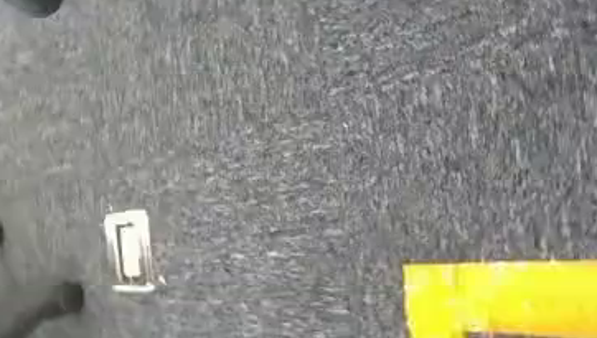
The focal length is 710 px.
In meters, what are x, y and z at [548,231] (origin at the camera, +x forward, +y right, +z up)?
(0.395, 0.127, -0.034)

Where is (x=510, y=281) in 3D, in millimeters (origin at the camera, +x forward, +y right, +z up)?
(407, 112, -62)

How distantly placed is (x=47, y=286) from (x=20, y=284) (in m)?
0.05

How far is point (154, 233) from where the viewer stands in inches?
22.80

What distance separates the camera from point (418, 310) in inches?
17.26

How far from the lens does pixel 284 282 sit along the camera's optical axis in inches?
19.66

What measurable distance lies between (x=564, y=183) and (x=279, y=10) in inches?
8.45

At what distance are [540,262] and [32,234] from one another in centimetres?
49.7

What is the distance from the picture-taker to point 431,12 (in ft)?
1.41

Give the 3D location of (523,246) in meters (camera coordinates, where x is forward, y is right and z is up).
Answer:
(0.403, 0.117, -0.043)

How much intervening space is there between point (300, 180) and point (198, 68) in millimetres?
127

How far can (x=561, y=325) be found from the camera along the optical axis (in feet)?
1.29

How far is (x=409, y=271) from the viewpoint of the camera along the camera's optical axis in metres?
0.44

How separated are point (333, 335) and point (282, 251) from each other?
0.222 feet

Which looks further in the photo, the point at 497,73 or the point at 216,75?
the point at 216,75

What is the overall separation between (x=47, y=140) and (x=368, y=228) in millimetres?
365

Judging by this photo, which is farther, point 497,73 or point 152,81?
point 152,81

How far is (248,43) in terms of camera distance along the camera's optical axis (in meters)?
0.51

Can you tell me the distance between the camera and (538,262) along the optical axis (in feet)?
1.31

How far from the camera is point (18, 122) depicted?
70.1cm

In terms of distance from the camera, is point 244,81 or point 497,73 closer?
point 497,73
